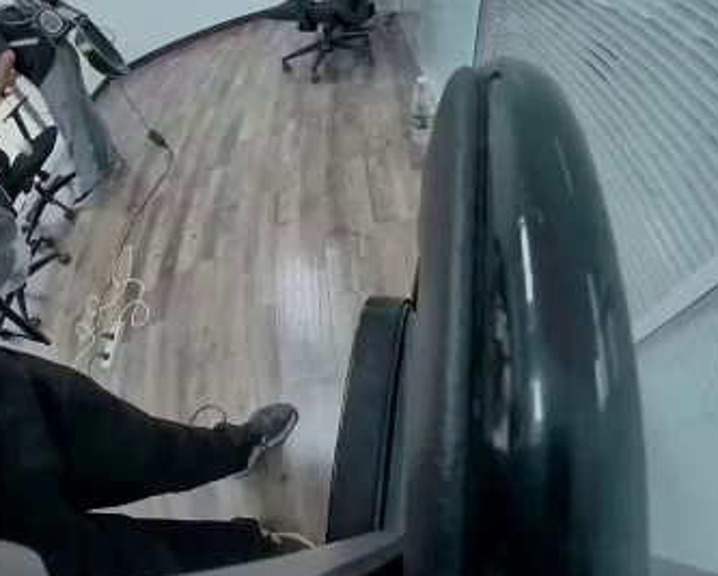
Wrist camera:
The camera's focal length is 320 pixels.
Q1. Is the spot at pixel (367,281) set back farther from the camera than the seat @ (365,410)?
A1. Yes.

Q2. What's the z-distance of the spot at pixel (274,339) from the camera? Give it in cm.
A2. 125.1 centimetres.

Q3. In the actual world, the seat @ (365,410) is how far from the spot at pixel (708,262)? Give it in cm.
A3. 85.7 centimetres.

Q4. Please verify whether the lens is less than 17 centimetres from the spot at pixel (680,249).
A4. No.

